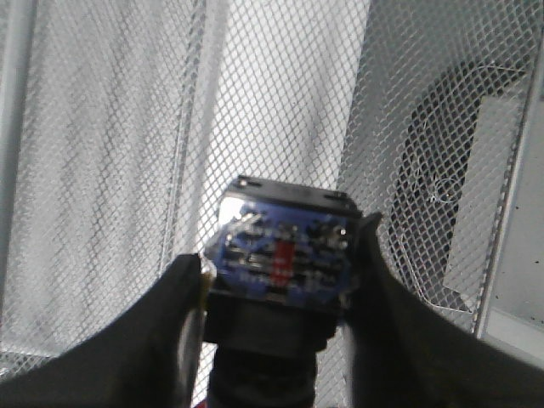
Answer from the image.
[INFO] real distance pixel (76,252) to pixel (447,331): 26.2 cm.
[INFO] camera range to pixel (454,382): 6.2 cm.
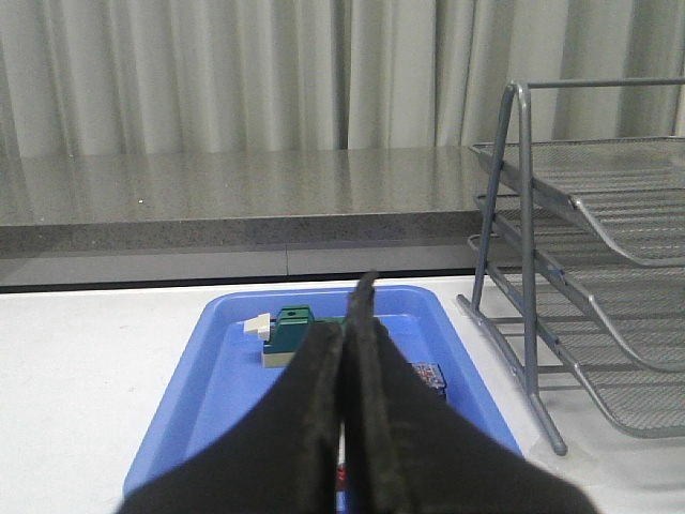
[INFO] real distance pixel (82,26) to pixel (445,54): 83.2 cm.
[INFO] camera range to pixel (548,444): 41.3 cm.
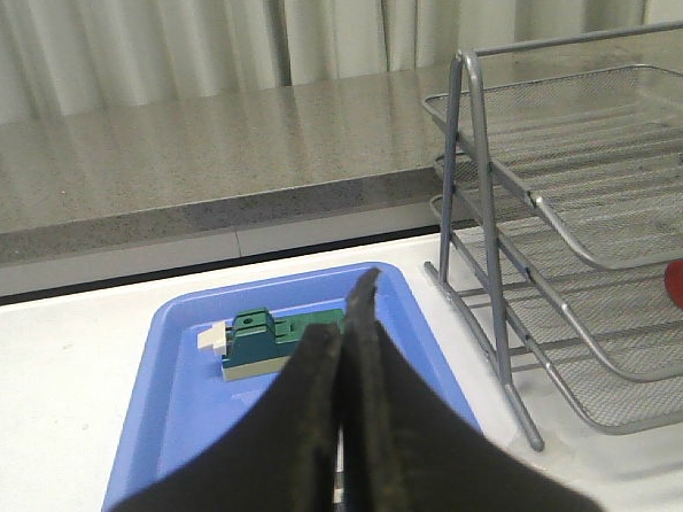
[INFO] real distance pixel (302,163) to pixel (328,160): 3.7 cm.
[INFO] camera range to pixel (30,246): 67.6 cm.
